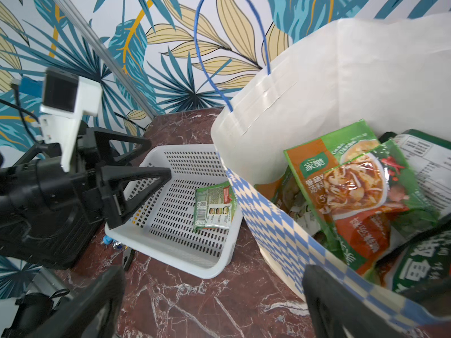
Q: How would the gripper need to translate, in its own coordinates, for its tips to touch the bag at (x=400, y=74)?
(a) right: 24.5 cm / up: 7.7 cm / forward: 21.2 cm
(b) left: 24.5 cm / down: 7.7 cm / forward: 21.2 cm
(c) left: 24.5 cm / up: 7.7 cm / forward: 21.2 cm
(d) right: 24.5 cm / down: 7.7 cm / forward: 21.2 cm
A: a
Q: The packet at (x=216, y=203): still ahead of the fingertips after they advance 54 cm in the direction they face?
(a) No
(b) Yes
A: a
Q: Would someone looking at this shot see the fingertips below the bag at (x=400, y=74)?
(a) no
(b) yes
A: b
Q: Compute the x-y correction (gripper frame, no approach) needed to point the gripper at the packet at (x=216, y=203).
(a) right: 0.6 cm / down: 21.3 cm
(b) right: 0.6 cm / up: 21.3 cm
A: a
